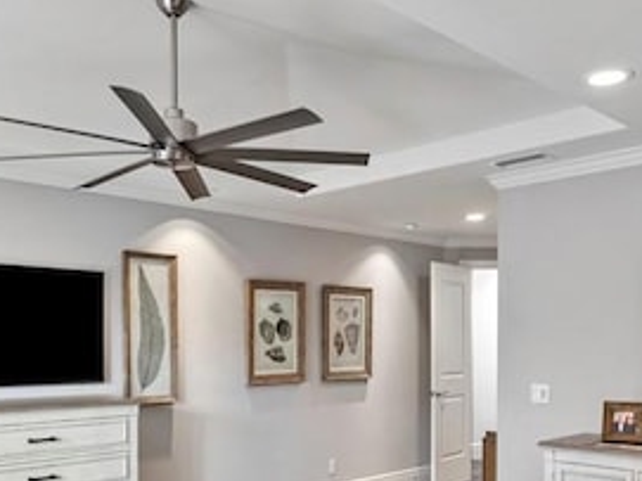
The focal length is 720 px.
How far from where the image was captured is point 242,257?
5539mm

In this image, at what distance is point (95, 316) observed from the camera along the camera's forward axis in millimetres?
4633

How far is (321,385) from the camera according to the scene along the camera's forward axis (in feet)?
19.6

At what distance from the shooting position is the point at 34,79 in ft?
12.0

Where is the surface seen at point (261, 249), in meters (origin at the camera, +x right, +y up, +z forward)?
(-0.47, -0.09, 5.67)

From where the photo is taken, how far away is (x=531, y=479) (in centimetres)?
429

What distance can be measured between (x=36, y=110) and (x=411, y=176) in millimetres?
2196

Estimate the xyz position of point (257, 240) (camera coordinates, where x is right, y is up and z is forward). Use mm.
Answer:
(-507, -16, 5644)

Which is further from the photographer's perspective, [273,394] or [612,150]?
[273,394]

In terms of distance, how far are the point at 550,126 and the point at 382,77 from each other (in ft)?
3.08

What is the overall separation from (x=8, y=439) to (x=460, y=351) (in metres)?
4.28

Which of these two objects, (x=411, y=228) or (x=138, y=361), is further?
(x=411, y=228)

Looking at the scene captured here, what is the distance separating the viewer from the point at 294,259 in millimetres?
5897

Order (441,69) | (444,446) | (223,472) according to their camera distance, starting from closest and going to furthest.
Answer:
(441,69) → (223,472) → (444,446)

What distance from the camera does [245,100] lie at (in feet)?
13.2

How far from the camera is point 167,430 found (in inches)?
195

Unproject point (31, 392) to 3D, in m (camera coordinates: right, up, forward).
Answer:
(-1.79, -0.94, 4.32)

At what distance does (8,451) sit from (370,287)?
3520mm

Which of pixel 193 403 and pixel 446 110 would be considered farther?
pixel 193 403

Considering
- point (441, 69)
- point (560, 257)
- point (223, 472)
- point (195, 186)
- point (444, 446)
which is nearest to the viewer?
point (195, 186)

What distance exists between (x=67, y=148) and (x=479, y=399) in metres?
6.36

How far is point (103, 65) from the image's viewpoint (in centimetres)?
362

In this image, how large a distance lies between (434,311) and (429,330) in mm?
351
